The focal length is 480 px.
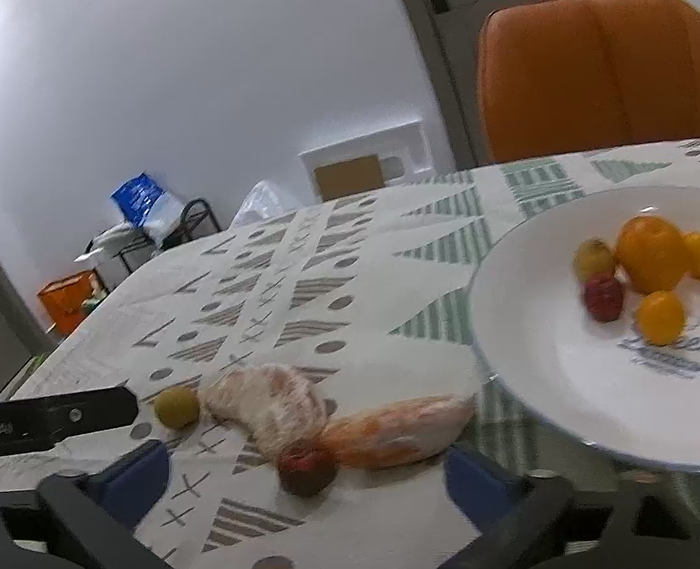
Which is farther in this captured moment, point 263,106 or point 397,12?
point 263,106

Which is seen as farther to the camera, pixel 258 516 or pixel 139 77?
pixel 139 77

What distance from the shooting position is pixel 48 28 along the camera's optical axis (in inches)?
63.12

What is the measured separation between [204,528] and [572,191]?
34.3cm

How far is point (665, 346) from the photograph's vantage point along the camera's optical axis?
0.20 meters

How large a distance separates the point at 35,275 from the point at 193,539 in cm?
280.2

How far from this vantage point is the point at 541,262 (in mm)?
254

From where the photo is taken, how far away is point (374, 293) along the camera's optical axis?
320 millimetres

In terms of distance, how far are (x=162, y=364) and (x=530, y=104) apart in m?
0.55

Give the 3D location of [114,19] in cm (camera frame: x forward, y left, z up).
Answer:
(156.3, 90.0, 109.0)

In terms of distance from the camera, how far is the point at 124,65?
5.485 ft

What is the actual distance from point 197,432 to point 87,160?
210.7 centimetres

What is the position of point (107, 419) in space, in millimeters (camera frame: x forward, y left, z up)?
(181, 102, -56)

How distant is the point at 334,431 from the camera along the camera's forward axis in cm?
20.8

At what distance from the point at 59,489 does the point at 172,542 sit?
151 mm

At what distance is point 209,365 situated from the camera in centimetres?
30.8

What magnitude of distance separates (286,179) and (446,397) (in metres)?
1.70

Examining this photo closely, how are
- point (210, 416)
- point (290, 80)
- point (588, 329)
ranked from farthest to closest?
point (290, 80), point (210, 416), point (588, 329)

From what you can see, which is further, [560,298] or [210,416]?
[210,416]

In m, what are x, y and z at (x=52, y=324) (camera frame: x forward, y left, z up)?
(2.443, 1.729, -0.202)

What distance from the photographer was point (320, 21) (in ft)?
4.87

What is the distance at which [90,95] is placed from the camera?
176.4 cm

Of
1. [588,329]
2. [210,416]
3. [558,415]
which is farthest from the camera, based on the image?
[210,416]
